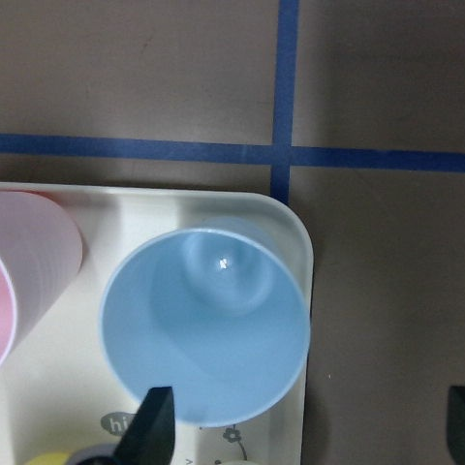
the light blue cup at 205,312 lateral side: left
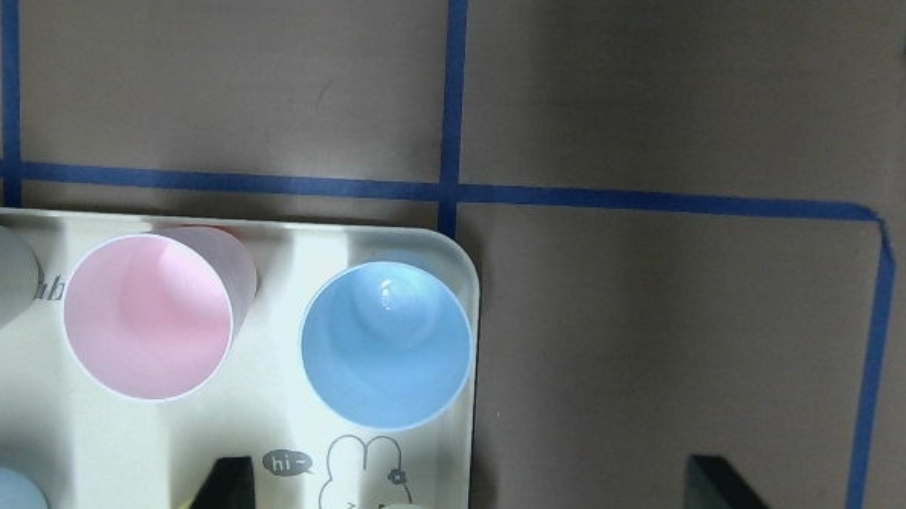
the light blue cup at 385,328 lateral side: left
